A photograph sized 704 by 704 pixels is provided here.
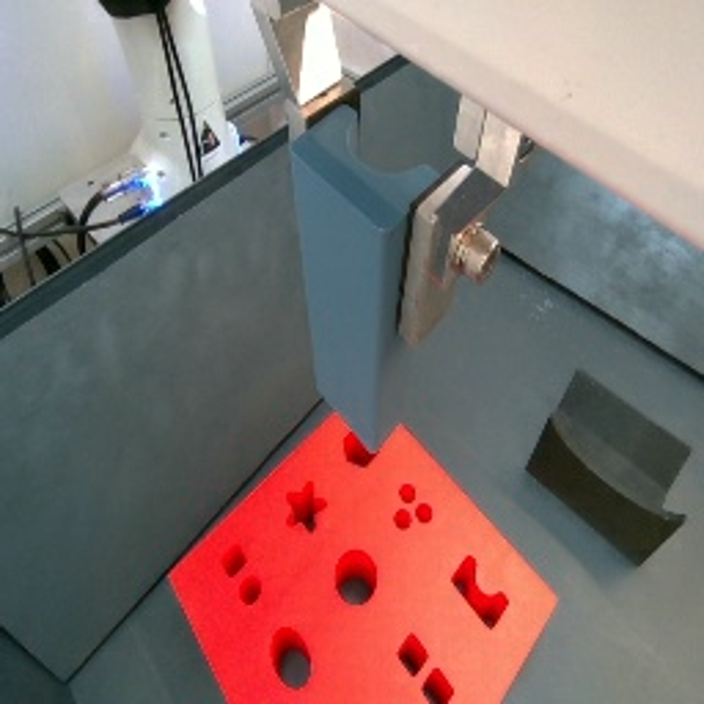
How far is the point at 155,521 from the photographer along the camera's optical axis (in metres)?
0.405

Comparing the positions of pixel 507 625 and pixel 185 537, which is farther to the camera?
pixel 185 537

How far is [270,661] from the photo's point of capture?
32.8 centimetres

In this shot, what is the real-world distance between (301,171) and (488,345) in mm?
471

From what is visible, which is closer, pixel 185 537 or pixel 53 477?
pixel 53 477

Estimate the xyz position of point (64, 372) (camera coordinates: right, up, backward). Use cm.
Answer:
(-24.1, -1.1, -36.8)

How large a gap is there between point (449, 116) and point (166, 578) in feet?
1.879

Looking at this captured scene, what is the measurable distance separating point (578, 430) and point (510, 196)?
282 millimetres

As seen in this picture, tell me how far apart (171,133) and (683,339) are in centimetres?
67.4

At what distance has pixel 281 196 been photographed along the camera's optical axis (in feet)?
1.588

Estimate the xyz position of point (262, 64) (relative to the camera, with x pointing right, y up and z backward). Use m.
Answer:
(-0.190, 0.511, -1.003)

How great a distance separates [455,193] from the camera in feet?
0.353

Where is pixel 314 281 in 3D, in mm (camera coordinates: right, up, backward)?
(-10, 19, -149)

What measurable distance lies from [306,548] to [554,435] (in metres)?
0.247

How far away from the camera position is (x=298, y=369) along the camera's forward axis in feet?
1.605

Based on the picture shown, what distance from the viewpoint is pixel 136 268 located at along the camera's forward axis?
403 mm

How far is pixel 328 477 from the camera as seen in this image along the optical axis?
0.406 m

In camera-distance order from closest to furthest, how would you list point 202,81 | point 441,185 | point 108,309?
1. point 441,185
2. point 108,309
3. point 202,81

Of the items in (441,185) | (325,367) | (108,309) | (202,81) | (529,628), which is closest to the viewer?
(441,185)

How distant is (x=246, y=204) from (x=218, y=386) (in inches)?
5.85

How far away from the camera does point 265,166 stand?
18.73 inches

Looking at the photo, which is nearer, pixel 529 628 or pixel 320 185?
pixel 320 185

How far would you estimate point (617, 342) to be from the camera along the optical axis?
0.550 m
